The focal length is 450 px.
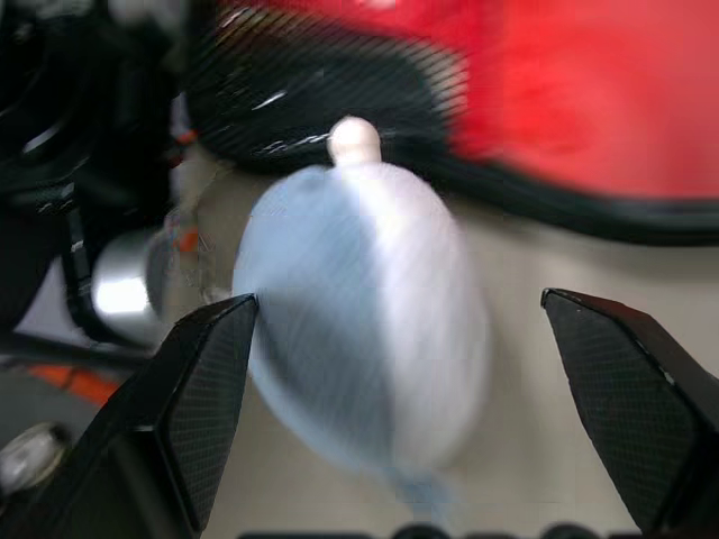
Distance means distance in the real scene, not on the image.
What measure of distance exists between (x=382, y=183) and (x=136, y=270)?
0.193 meters

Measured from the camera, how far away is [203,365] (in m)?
0.072

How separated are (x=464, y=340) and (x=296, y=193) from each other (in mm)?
53

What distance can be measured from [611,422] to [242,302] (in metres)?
0.073

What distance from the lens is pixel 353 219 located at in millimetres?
93

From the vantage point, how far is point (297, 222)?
10.1 cm

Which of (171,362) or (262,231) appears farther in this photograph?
(262,231)

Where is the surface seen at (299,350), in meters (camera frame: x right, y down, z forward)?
(-0.011, 0.017, 0.094)

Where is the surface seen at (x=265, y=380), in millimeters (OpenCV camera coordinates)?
(-21, 26, 105)

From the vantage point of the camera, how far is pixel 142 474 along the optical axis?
0.061 metres

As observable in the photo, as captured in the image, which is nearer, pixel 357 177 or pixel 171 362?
pixel 171 362

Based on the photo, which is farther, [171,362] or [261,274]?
[261,274]

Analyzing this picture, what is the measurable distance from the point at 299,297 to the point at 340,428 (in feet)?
0.095

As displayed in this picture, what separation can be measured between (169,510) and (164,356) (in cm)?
2.3

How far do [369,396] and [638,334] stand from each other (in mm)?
49

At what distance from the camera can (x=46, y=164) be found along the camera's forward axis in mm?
242

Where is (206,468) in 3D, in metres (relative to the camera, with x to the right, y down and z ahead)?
(-0.025, 0.033, 0.074)

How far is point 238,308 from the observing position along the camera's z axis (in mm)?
87

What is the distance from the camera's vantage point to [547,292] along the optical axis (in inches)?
3.97

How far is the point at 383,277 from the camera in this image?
0.294ft

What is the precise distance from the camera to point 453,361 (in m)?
0.094
